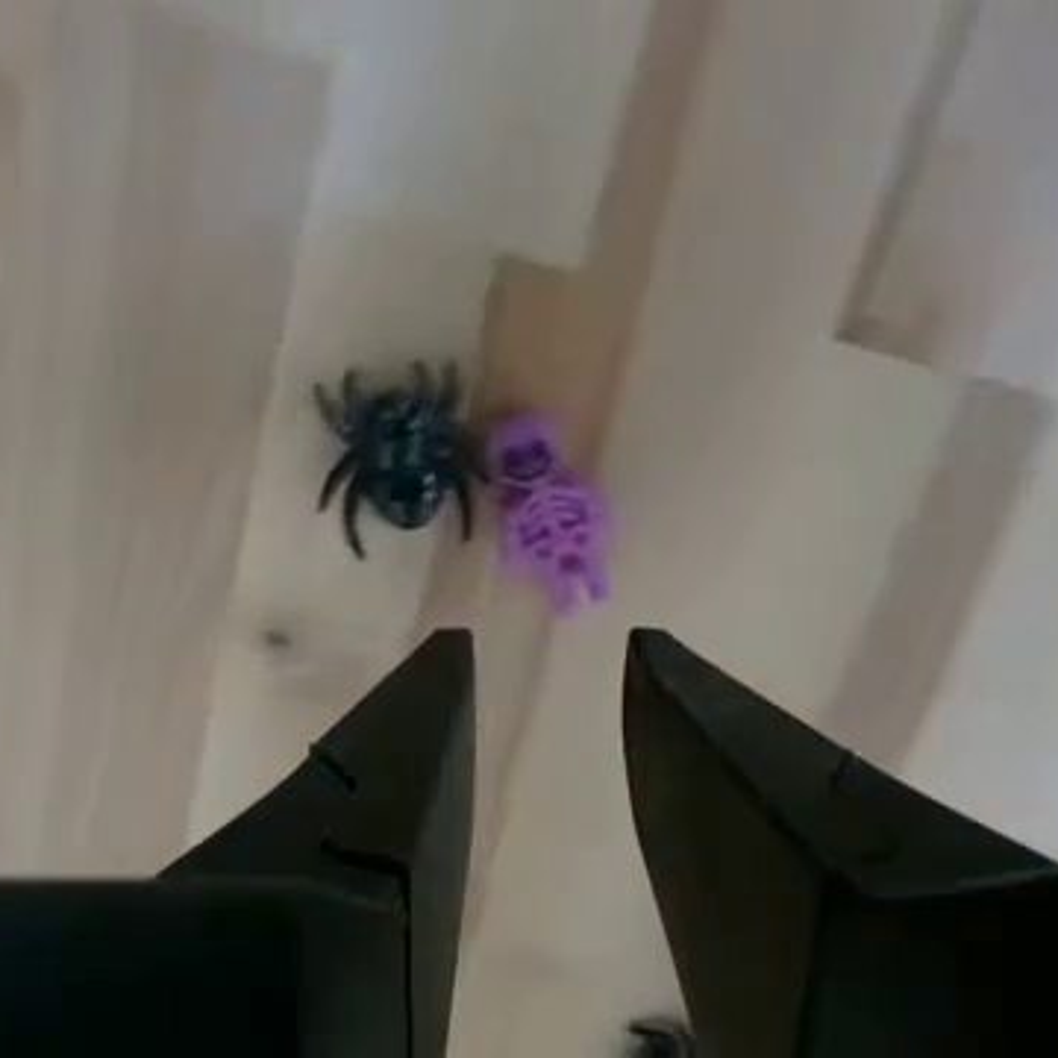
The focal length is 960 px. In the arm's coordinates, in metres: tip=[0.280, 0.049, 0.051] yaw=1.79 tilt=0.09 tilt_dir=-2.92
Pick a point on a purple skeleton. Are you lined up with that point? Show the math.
Purple skeleton: at (556, 515)
Where the gripper would land: (537, 550)
Offset right in the picture: about 0.003 m
Offset up in the picture: about 0.005 m
Picture right, in the arm's axes = (cos(yaw), sin(yaw)) = (cos(1.79), sin(1.79)) = (-0.217, 0.976)
Picture up, in the arm's axes = (-sin(yaw), cos(yaw)) = (-0.976, -0.217)
Move = offset right * picture right + offset up * picture up = 0.003 * (-0.217, 0.976) + 0.005 * (-0.976, -0.217) = (-0.006, 0.002) m
Goal = tip + move = (0.280, 0.049) + (-0.006, 0.002) = (0.274, 0.051) m
Distance to move = sqrt((-0.006)^2 + 0.002^2) = 0.006 m
Lined up (within 0.02 m)? 0.006 < 0.02, so yes
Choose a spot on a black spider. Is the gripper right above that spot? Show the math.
Black spider: at (398, 456)
Where the gripper would land: (537, 550)
Offset right in the picture: about -0.023 m
Offset up in the picture: about 0.015 m
Picture right, in the arm's axes = (cos(yaw), sin(yaw)) = (cos(1.79), sin(1.79)) = (-0.217, 0.976)
Picture up, in the arm's axes = (-sin(yaw), cos(yaw)) = (-0.976, -0.217)
Move = offset right * picture right + offset up * picture up = -0.023 * (-0.217, 0.976) + 0.015 * (-0.976, -0.217) = (-0.010, -0.026) m
Goal = tip + move = (0.280, 0.049) + (-0.010, -0.026) = (0.270, 0.023) m
Distance to move = sqrt((-0.010)^2 + (-0.026)^2) = 0.028 m
Lined up (within 0.02 m)? 0.028 >= 0.02, so no
